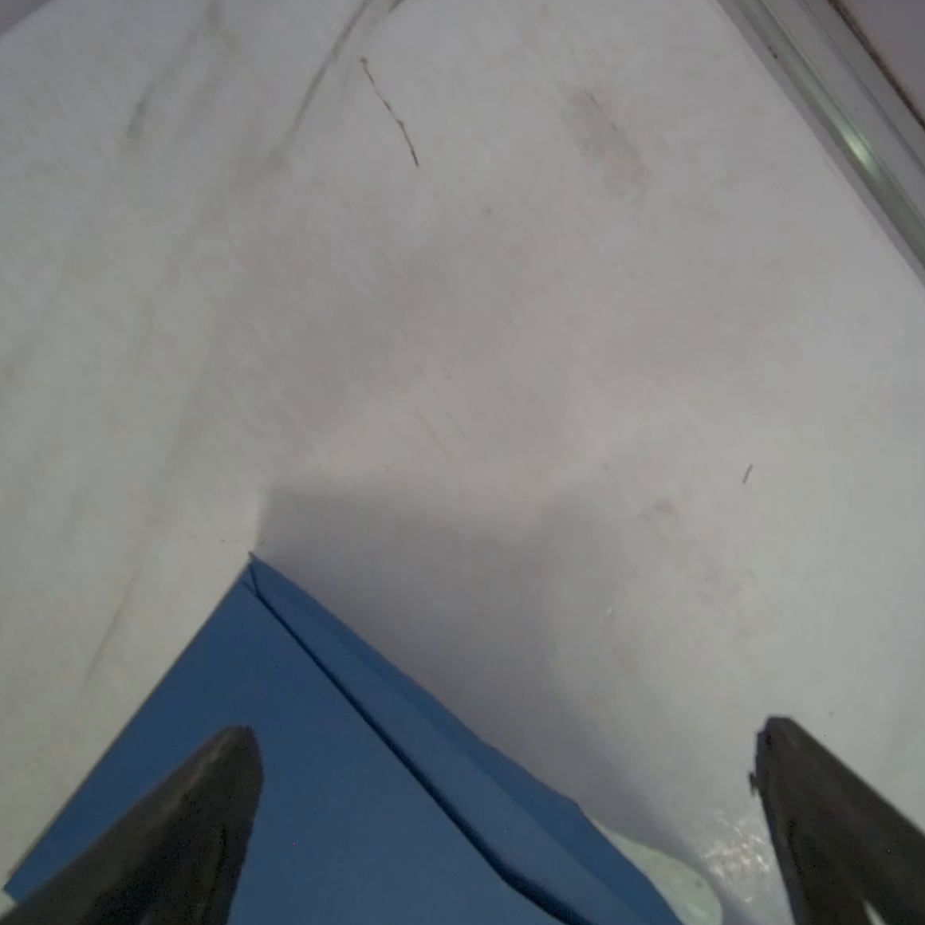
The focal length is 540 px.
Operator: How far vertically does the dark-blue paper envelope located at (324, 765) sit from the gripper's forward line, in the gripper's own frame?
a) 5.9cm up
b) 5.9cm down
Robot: b
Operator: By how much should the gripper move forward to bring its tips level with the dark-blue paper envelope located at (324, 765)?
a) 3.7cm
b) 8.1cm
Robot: a
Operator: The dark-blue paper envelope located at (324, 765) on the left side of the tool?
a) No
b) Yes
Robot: b
